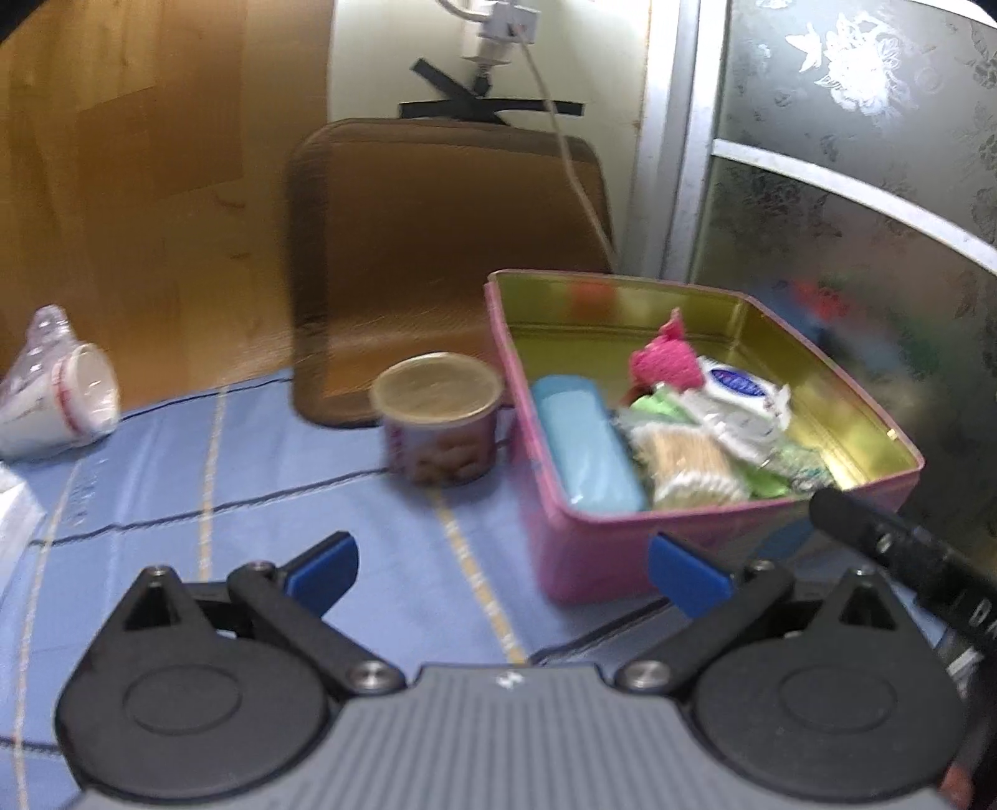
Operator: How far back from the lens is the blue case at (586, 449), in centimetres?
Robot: 27.9 cm.
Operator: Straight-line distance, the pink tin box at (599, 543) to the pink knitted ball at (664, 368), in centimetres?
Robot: 20.8 cm.
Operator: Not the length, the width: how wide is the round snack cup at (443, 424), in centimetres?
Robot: 7.0 cm.
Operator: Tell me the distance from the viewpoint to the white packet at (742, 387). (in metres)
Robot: 0.395 m.
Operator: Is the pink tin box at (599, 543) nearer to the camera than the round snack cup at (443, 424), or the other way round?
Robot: The pink tin box.
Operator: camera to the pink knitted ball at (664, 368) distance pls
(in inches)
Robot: 14.1 in.
